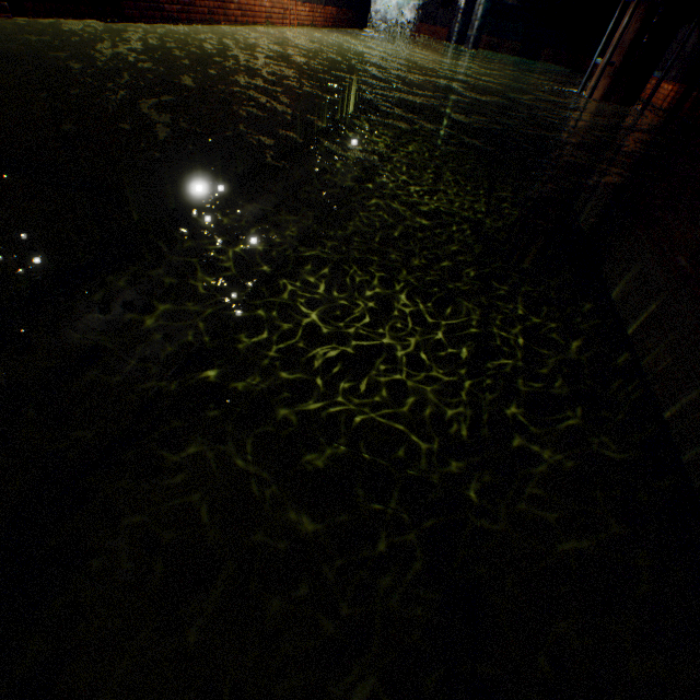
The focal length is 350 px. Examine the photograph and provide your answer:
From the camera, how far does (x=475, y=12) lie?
15.6 metres

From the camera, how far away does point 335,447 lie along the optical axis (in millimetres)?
5223

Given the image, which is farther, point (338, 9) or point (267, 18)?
point (338, 9)

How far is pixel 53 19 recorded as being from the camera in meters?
4.60

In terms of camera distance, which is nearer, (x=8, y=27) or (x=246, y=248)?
(x=8, y=27)

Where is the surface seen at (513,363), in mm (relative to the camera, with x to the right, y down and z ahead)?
(3237, 271, 6930)

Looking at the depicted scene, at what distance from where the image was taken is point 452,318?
8102 millimetres

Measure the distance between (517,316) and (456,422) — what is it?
3.63 meters

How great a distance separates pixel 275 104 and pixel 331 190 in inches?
114

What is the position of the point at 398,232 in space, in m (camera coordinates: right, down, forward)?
(1.54, -3.72, 11.08)

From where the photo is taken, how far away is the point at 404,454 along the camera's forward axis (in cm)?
531

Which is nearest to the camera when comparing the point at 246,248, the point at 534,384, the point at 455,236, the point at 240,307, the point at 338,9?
the point at 534,384

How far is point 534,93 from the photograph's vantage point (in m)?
18.8

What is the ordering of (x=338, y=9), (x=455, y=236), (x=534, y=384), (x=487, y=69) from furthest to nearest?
(x=487, y=69), (x=338, y=9), (x=455, y=236), (x=534, y=384)

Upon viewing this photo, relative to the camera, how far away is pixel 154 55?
20.2 feet

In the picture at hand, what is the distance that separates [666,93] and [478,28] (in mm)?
11457

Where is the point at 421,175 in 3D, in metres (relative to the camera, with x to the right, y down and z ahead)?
(3.14, -7.64, 15.34)

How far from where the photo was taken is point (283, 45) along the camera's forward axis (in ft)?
32.3

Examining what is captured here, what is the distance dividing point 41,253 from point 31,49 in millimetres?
2654

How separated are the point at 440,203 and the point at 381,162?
3.94 meters

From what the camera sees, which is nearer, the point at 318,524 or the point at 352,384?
the point at 318,524

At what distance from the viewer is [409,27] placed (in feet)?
61.3

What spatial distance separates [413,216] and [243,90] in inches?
241
